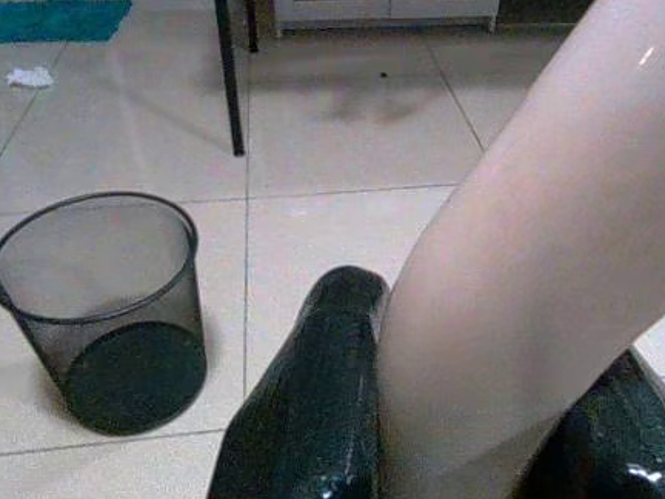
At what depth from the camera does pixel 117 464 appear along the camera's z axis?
0.814m

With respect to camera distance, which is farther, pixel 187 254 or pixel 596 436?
pixel 187 254

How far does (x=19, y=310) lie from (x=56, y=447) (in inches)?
8.49

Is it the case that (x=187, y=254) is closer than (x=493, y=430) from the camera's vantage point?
No

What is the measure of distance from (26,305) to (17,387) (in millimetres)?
170

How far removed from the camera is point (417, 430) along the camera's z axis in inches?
2.48

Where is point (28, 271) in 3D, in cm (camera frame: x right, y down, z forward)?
(-37.6, 2.7, 81.3)

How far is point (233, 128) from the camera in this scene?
1.283 m

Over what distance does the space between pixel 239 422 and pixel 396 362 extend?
0.053 feet

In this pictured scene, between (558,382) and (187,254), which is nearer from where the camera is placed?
(558,382)

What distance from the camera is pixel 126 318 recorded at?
723mm

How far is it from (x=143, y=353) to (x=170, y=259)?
0.143 metres

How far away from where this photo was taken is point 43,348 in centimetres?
75.1

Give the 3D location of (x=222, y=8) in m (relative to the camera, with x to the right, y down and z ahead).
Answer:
(-0.195, -0.430, 1.126)

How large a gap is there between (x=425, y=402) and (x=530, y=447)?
0.012m

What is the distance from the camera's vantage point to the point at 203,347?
87.2 cm

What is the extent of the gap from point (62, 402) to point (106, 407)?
0.375ft

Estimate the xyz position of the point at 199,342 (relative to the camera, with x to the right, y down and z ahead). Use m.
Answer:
(-0.173, 0.122, 0.841)

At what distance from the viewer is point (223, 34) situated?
1156 mm

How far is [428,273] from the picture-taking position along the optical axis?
61 mm

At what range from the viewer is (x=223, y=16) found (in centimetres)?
113.7
